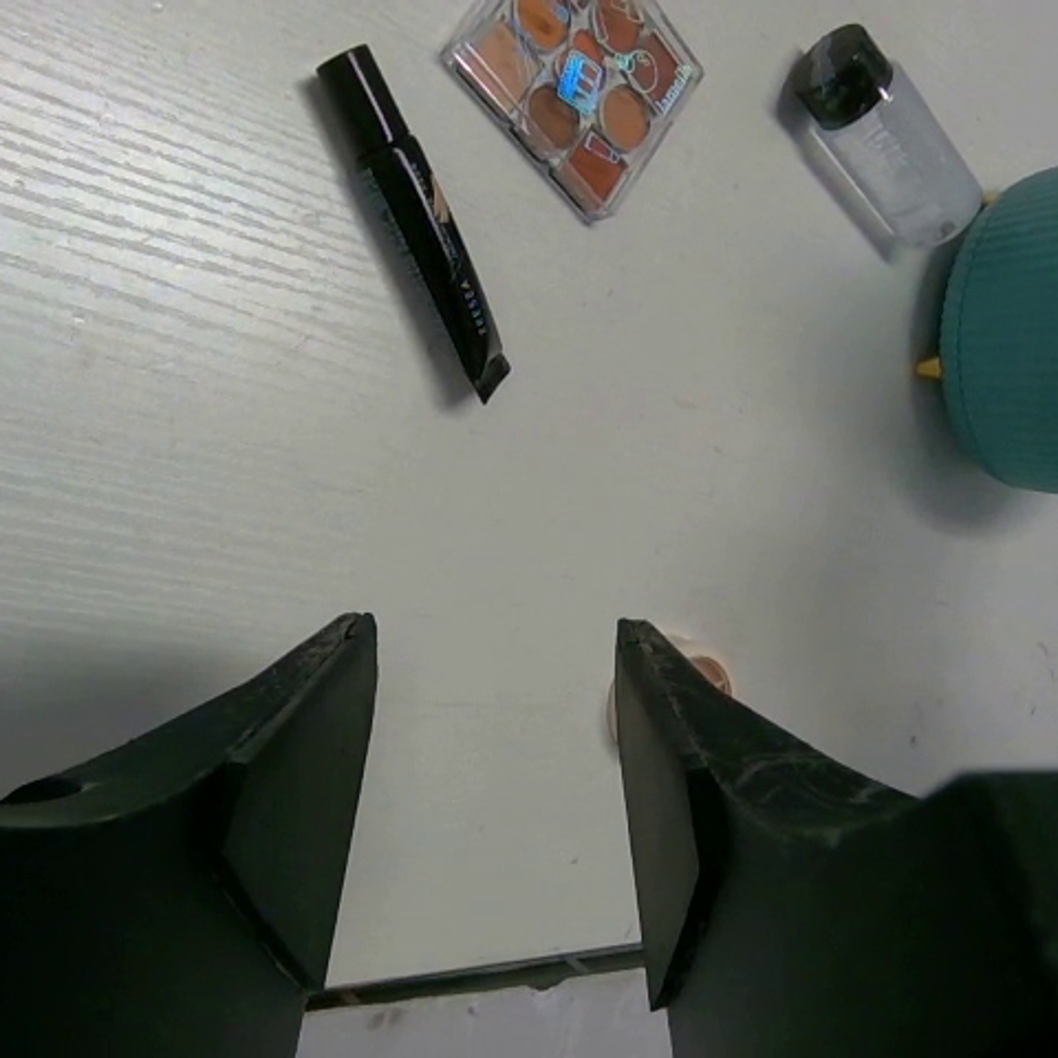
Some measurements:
Q: quick one: in the image, would the teal pot seen at [1056, 406] go down or up to get to the black tube?
[1] up
[2] down
A: 1
Q: Is the width of the black tube shorter than 0.026 m?
[1] No
[2] Yes
A: 2
Q: in this photo, which way does the black cap seen at [840, 78] have to slide to end up at the teal pot seen at [1056, 406]: right or left?
[1] left
[2] right
A: 2
Q: From the camera's view, to reach the black tube, which way must the teal pot seen at [1056, 406] travel horizontally?
[1] left
[2] right
A: 1
Q: From the camera's view, compared with the palette, is the black tube right or left?
[1] right
[2] left
A: 2
Q: Moving the teal pot seen at [1056, 406] toward the palette: up or down, as seen in the picture?
[1] up
[2] down
A: 1
Q: The black tube is staying where it is; to get the teal pot seen at [1056, 406] there, must it go farther from the camera or closer to it?
[1] farther
[2] closer
A: 2
Q: in the picture, is the teal pot seen at [1056, 406] down or up relative to the black cap seen at [840, 78]?
[1] down
[2] up
A: 1
